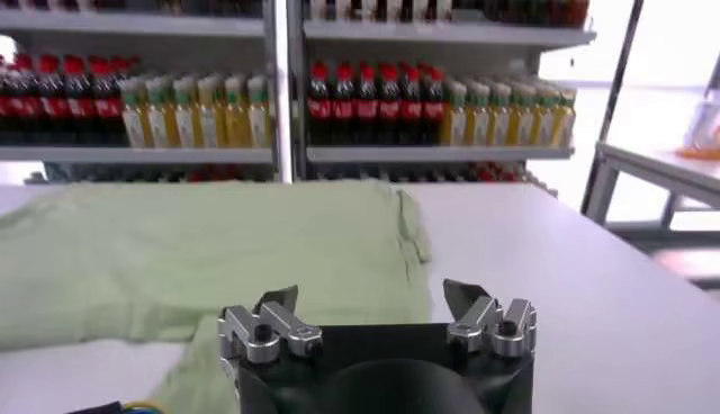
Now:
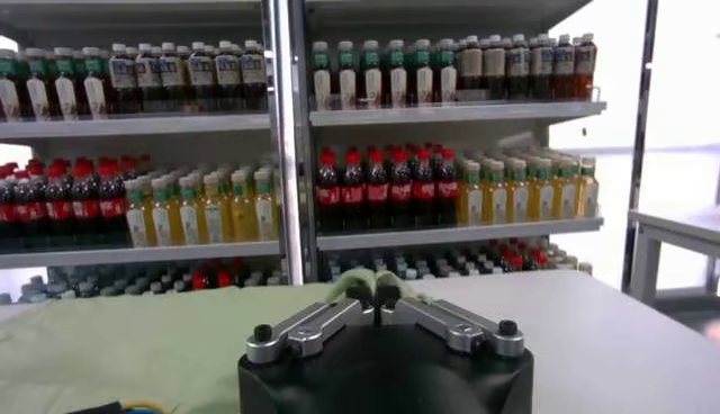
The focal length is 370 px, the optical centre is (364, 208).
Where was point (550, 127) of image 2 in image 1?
[541, 55]
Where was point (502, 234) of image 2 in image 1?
[481, 157]
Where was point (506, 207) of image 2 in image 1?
[487, 131]
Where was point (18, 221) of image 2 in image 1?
[15, 115]
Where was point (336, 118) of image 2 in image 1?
[330, 31]
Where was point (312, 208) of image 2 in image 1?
[303, 120]
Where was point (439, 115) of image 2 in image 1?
[432, 34]
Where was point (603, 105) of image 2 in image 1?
[593, 35]
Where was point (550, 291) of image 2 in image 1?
[505, 199]
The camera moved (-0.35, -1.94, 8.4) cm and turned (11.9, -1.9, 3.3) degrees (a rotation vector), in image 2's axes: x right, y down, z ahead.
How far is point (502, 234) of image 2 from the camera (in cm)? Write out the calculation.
Same point in image 1: (481, 157)
Lens distortion: small
Without the rotation = (481, 157) rotated by (-11.9, 1.9, -3.3) degrees = (493, 227)
Shift in x = 493 - 502 = -9 px, too small to triangulate
Depth ≈ 111.7 cm
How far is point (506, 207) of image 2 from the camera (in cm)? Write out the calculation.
Same point in image 1: (487, 131)
Lens distortion: small
Without the rotation = (487, 131) rotated by (-11.9, 1.9, -3.3) degrees = (495, 201)
Shift in x = 495 - 506 = -11 px
Pixels from centre = 495 - 364 = 131 px
Depth = (focal length × move right - pixels from centre × move ahead) / shift = (370 × (-0.35) - 131 × 8.4) / (-11) = (-129.5 - 1100.4) / (-11) = -1229.9 / (-11) = 111.8 cm
